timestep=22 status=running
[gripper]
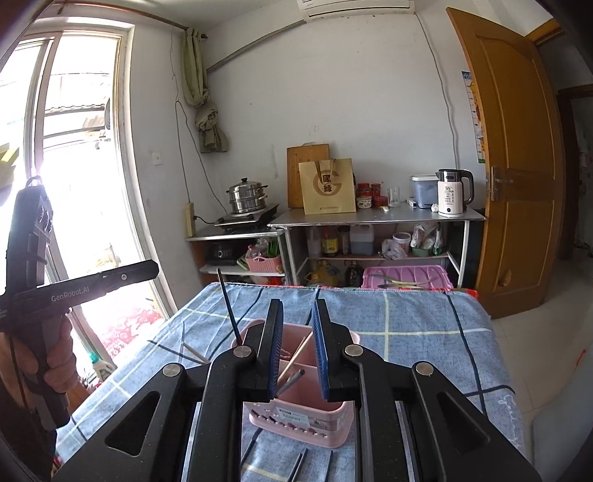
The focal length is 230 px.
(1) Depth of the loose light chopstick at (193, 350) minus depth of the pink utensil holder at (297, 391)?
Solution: Roughly 18.1cm.
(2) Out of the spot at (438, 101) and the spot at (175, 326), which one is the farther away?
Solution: The spot at (438, 101).
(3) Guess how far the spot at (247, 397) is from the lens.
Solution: Roughly 6.0cm.
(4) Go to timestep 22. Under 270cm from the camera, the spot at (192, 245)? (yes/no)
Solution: Yes.
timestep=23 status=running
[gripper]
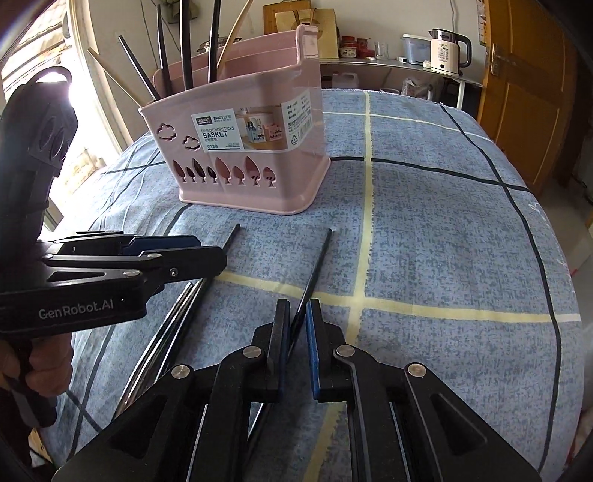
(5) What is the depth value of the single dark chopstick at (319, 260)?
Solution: Roughly 14.7cm.
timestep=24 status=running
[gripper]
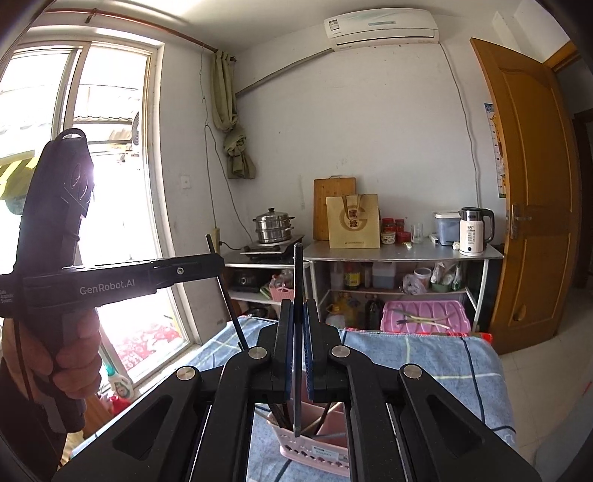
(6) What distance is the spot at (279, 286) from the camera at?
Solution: Roughly 141.1cm.
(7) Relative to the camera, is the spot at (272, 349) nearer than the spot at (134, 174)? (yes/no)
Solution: Yes.
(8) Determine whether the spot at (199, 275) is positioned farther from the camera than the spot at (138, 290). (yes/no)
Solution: Yes.
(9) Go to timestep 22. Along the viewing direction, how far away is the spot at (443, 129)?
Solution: Roughly 117.7cm.
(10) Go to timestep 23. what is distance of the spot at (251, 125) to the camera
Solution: Roughly 13.3cm.
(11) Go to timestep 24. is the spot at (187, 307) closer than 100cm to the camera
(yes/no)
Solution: No.
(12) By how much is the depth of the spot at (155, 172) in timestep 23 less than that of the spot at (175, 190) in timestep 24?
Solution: 102.2cm.
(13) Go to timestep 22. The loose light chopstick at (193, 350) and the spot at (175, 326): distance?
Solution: Roughly 12.4cm.
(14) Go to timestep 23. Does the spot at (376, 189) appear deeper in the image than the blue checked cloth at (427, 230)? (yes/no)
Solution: Yes.
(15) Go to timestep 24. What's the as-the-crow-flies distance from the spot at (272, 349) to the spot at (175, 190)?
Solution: Roughly 147.7cm.
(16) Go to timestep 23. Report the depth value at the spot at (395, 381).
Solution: Roughly 6.2cm.
